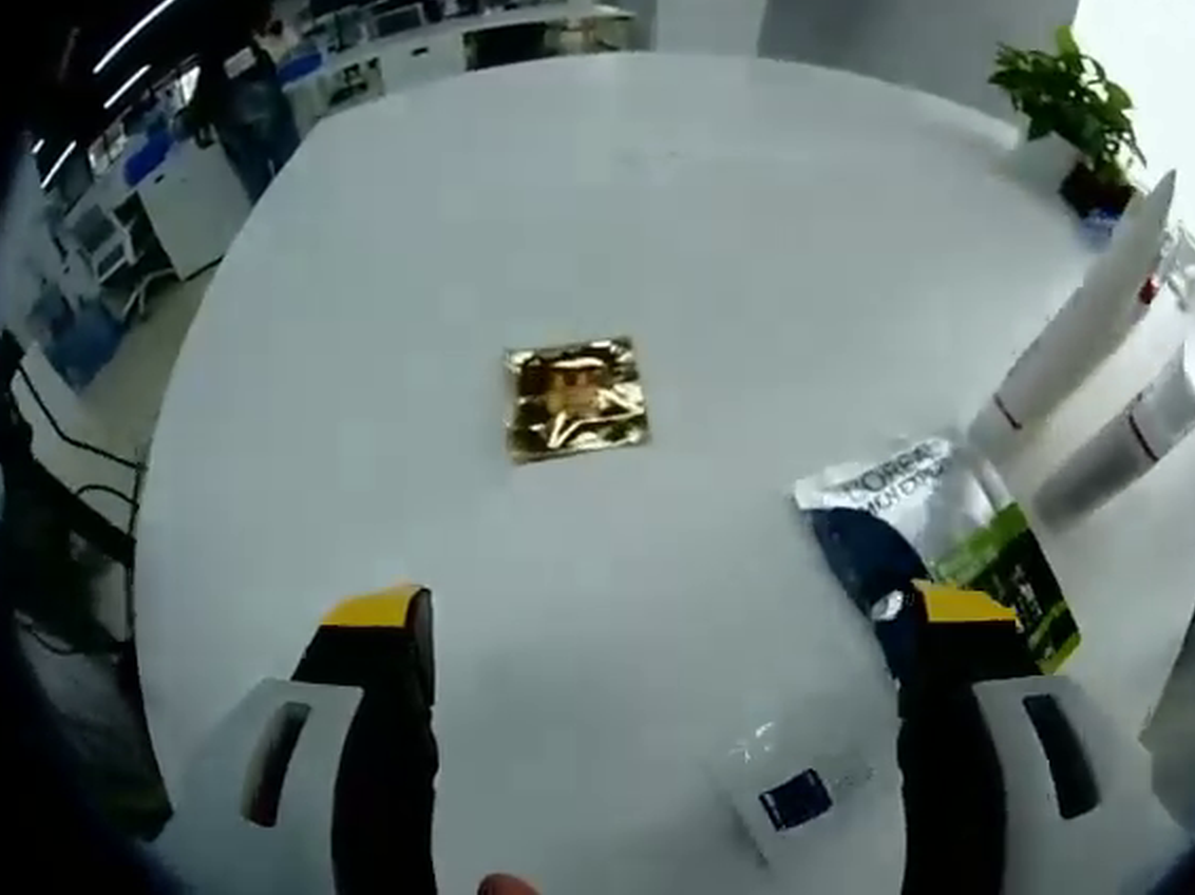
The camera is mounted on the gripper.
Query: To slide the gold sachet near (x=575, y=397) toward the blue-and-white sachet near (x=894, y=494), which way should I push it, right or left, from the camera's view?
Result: Right
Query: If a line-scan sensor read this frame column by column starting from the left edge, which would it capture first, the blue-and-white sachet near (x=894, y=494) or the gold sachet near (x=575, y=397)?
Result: The gold sachet
